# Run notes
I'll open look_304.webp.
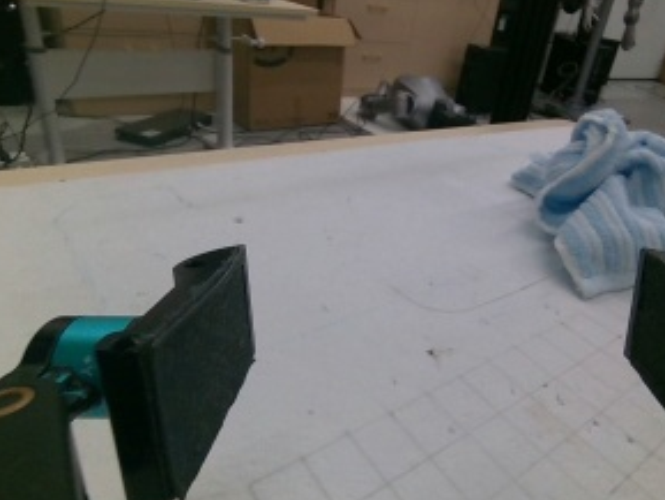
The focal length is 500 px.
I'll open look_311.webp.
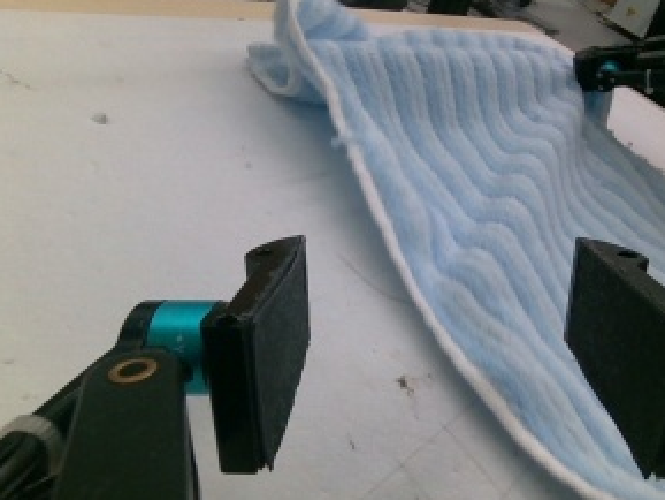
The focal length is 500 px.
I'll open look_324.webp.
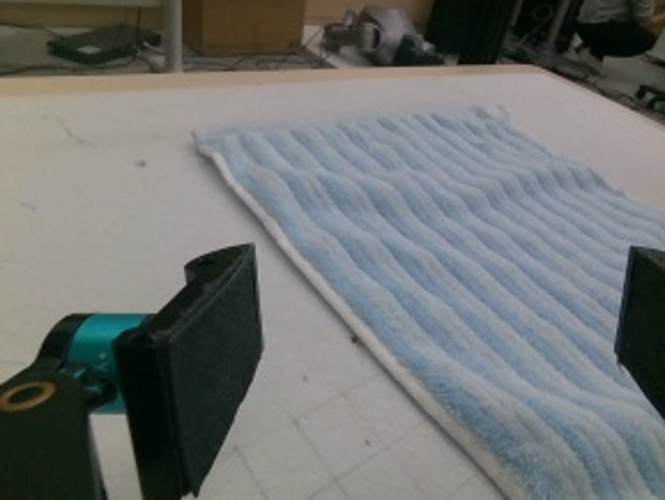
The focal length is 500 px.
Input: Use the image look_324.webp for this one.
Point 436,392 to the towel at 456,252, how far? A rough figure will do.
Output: 95 millimeters
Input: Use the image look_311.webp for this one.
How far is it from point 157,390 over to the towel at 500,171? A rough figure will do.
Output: 222 millimeters
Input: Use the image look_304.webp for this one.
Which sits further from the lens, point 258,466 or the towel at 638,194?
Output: the towel at 638,194
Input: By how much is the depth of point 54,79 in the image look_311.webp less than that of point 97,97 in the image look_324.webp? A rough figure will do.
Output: 109 millimeters
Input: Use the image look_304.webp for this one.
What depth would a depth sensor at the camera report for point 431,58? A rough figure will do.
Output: 3064 millimeters
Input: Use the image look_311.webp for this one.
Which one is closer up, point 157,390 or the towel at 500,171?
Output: point 157,390
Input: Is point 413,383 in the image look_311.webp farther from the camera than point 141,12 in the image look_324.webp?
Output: no
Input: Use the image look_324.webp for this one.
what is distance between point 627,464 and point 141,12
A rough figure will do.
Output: 2383 millimeters
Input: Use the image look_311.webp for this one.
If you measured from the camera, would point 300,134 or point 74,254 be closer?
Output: point 74,254
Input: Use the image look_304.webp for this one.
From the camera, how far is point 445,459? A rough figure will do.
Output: 178 millimeters
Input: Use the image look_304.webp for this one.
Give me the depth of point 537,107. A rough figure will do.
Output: 3134 millimeters
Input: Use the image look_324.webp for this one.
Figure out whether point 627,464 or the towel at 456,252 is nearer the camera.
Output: point 627,464
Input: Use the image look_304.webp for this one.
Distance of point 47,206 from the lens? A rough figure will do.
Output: 317 millimeters
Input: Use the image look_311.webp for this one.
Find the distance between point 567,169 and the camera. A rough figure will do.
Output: 272 millimeters
